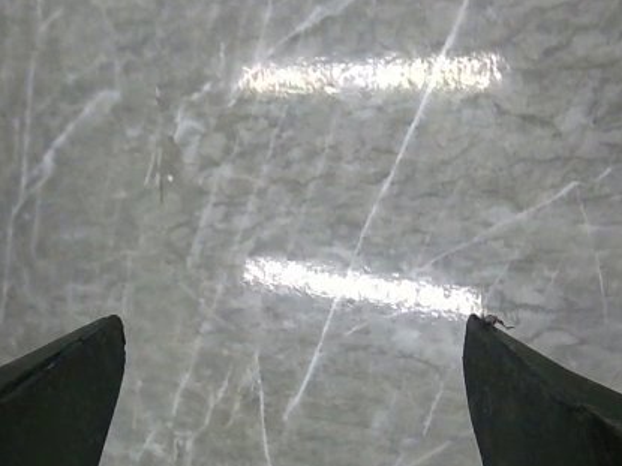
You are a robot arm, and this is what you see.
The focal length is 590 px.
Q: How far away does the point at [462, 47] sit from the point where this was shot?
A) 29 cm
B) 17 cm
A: A
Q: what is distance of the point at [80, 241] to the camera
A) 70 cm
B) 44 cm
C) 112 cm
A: B
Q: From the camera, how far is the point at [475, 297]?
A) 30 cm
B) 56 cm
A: A
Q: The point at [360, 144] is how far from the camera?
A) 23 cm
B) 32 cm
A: B
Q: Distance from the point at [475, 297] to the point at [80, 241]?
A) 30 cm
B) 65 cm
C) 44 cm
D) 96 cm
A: A
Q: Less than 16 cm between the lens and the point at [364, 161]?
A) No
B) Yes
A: A
